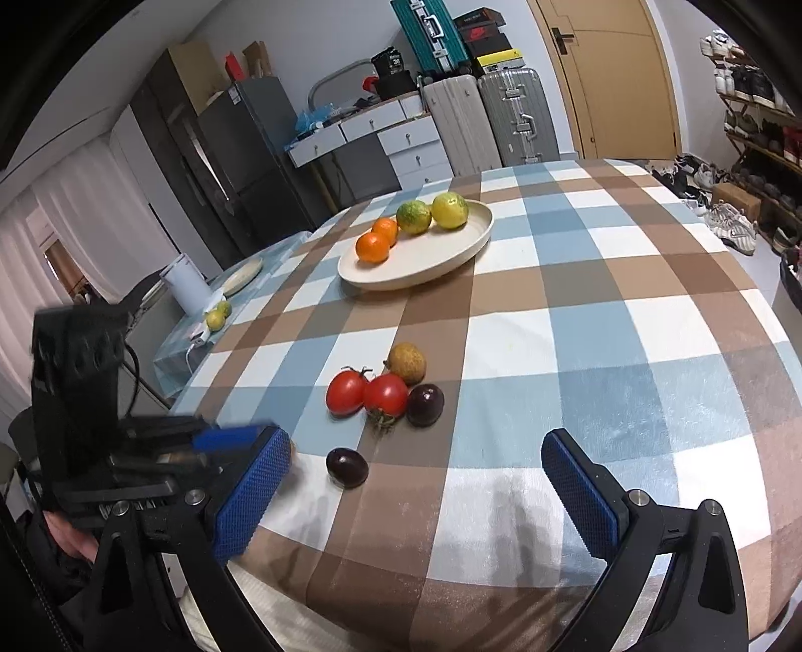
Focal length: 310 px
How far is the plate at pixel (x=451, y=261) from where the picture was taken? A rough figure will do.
273 mm
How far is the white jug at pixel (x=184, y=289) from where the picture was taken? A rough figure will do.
884 mm
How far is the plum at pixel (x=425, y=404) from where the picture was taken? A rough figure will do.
178 mm
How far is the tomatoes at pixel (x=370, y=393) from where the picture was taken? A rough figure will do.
189 mm
